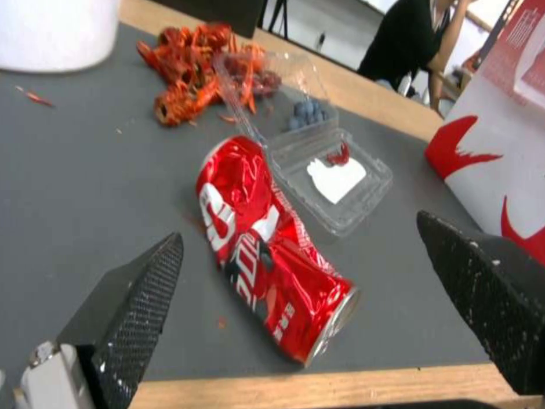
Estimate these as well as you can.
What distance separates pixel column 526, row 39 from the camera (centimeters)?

Measured from the camera, pixel column 526, row 39 is 41.5 centimetres away.

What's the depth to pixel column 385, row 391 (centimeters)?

The depth of pixel column 385, row 391 is 19.8 centimetres.

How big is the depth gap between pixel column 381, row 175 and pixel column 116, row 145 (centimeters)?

Pixel column 381, row 175 sits deeper in the scene than pixel column 116, row 145, by 16.6 centimetres.

